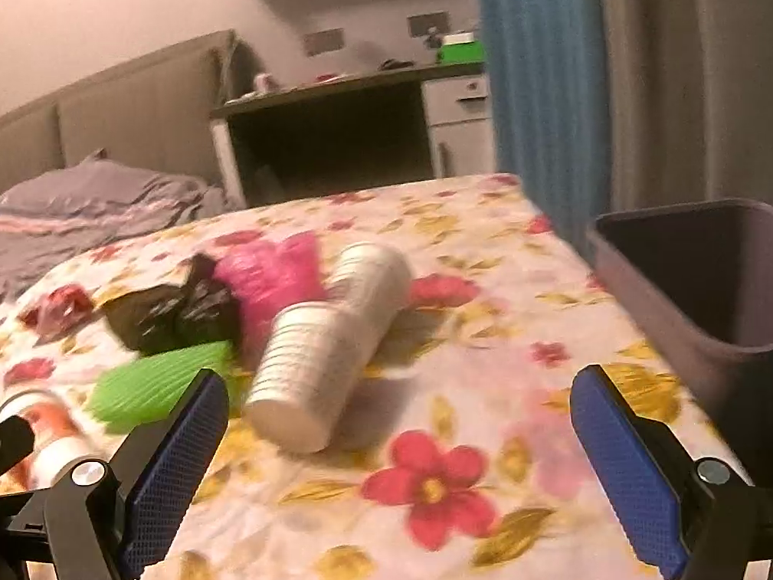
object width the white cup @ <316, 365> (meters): 0.058
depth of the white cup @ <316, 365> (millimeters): 266
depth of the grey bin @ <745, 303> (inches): 16.9
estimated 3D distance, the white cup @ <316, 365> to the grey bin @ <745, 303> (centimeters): 47.1
